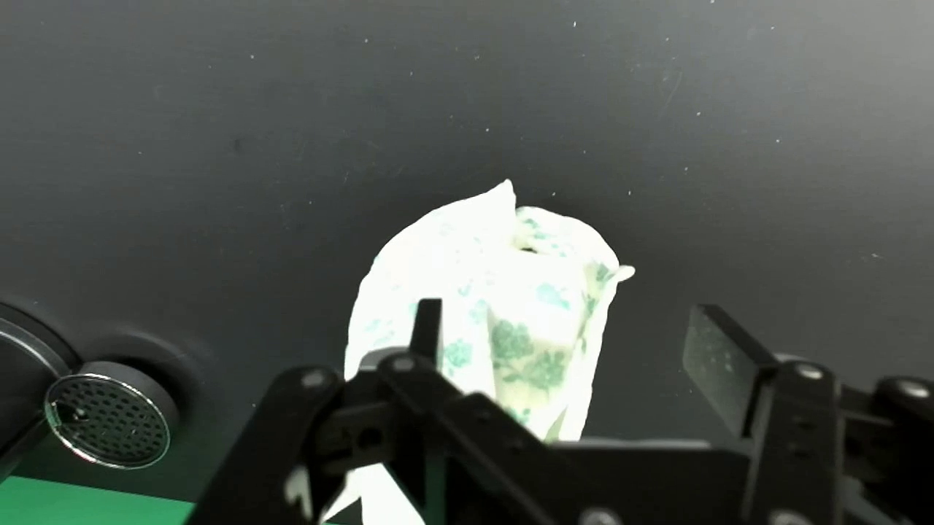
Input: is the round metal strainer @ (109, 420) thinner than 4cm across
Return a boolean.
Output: false
